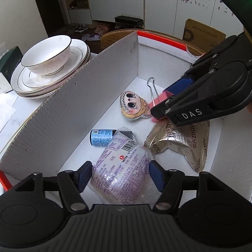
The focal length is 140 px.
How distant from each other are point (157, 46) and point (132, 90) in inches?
3.92

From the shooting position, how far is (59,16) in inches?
80.38

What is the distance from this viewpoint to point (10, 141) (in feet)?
0.753

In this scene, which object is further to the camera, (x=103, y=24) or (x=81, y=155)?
(x=103, y=24)

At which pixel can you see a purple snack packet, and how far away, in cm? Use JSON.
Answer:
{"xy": [122, 170], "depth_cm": 13.2}

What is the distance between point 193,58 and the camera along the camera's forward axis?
187 millimetres

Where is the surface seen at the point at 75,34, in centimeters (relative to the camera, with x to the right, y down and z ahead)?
(-84.8, -155.9, 200.7)

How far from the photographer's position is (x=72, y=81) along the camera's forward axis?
0.499ft

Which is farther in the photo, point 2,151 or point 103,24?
point 103,24

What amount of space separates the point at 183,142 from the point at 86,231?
17.0 centimetres

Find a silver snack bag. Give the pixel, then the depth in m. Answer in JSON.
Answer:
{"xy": [180, 143], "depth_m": 0.187}

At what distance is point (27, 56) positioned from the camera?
23.5cm

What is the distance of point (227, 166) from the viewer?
148 millimetres

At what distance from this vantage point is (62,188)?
7.3 cm

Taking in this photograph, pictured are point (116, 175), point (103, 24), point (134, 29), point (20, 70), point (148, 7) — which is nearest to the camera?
point (116, 175)

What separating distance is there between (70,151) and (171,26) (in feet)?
5.964

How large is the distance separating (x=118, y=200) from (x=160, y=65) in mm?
223

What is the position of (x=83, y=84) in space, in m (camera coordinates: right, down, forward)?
(-0.053, -0.051, 0.170)

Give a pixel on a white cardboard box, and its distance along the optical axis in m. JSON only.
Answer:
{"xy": [75, 108], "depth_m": 0.179}

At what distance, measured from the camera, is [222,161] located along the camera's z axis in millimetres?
169
